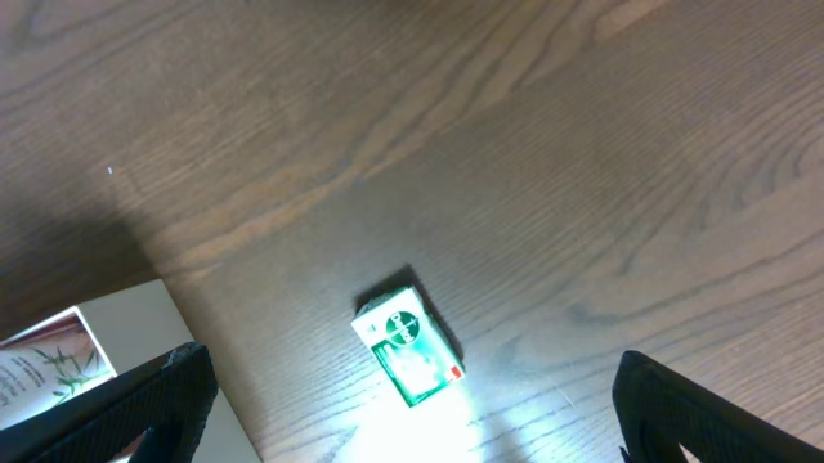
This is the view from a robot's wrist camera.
1. My fingers vs the green packet: how far apart, left to right (mm)?
left: 11 millimeters
2. how far ahead along the gripper direction is the green packet
Give it in mm.
around 194 millimeters
